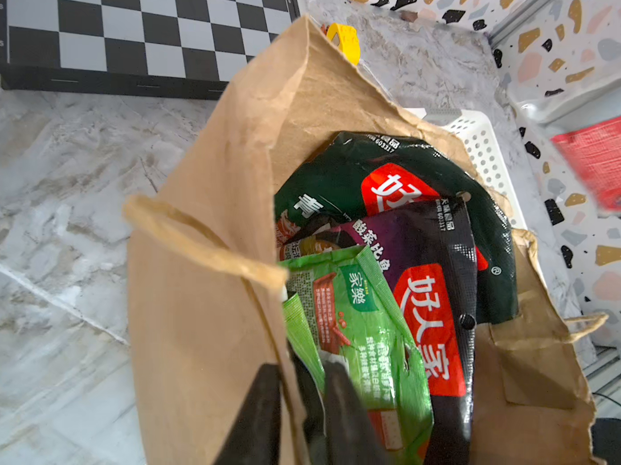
Q: To get the red logo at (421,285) out of the picture by the shortest sideways route, do I slide it left or right?
A: Right.
Q: Want the red logo closer to the image centre? Push it from which side, left or right?
A: Right.
Q: Placing a thin print of this photo face up on a lightbox and looking down, which side would the chessboard at (112,15) appear on: right or left?
A: Left.
Q: Does the chessboard at (112,15) come before or after the image centre in a left-to-right scan?
A: Before.
